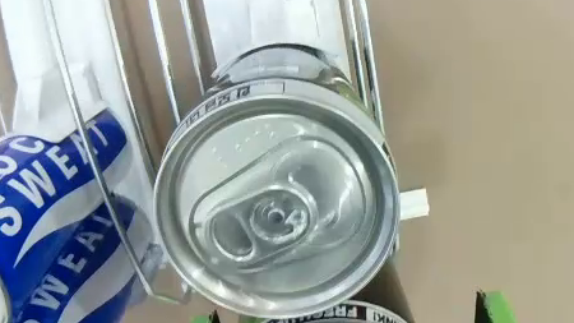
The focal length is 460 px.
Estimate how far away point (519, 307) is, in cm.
30.7
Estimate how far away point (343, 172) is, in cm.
10.5
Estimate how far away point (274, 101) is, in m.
0.102
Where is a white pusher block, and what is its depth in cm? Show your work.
Location: (285, 21)
Opposite edges: (250, 21), (316, 20)
Apparent size = √((316 − 250)² + (21 − 20)²) = 66 px
Real size ≈ 3.3 cm
Depth = focal length × real size ÷ apparent size = 460 × 3.3 ÷ 66 = 23.0 cm
